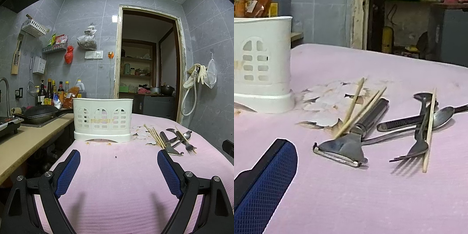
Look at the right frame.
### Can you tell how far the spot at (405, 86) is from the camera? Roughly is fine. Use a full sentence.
The z-distance from the camera to the spot at (405, 86) is 486 mm.

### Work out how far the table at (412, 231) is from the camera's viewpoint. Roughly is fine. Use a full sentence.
The picture puts the table at (412, 231) at a depth of 188 mm.

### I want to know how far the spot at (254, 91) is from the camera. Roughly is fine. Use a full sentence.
The range from the camera to the spot at (254, 91) is 374 mm.

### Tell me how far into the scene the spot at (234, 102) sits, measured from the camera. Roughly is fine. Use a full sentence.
From where the picture was taken, the spot at (234, 102) is about 385 mm away.

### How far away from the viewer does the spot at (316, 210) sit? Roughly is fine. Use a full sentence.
As far as I can tell, the spot at (316, 210) is 210 mm from the camera.

